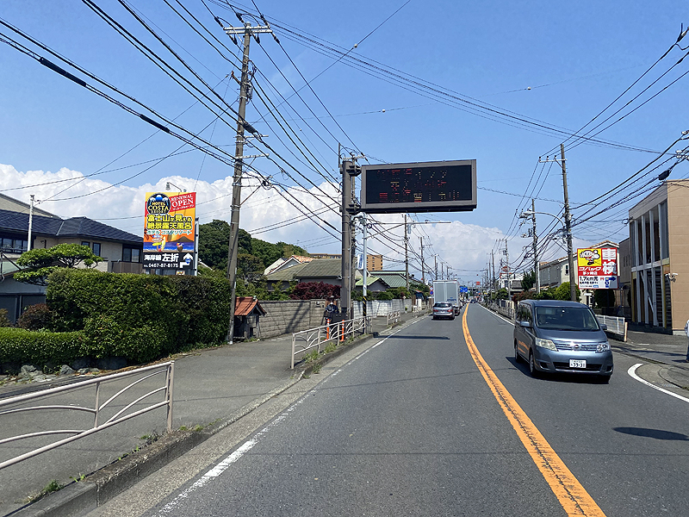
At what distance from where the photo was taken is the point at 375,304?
4897cm

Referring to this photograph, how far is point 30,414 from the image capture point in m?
4.41

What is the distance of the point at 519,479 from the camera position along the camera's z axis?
16.4 feet

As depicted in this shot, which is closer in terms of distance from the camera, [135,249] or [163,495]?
[163,495]

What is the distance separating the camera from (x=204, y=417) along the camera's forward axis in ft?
25.0

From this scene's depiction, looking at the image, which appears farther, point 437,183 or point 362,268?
point 362,268

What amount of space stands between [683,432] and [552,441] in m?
2.17

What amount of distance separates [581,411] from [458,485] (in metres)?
4.35

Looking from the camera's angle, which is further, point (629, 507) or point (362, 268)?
point (362, 268)

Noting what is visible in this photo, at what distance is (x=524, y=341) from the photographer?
504 inches

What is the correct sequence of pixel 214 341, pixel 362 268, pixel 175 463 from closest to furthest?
pixel 175 463 < pixel 214 341 < pixel 362 268

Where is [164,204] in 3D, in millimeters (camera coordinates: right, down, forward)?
(-8571, -2557, 23578)

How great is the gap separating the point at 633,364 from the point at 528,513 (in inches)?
505

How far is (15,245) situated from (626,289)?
149 ft

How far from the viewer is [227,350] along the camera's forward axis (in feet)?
54.1

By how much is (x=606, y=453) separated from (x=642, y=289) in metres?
31.7

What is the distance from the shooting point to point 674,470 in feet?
17.5

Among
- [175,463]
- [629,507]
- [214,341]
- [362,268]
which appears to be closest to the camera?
[629,507]

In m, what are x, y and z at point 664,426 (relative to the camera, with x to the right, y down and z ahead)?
(4.70, 2.46, 7.29)

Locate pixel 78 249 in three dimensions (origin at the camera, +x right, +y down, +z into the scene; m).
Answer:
(-13.01, -0.44, 24.30)

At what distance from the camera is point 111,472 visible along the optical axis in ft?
15.6

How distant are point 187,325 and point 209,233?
57393 millimetres

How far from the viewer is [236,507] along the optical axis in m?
4.34
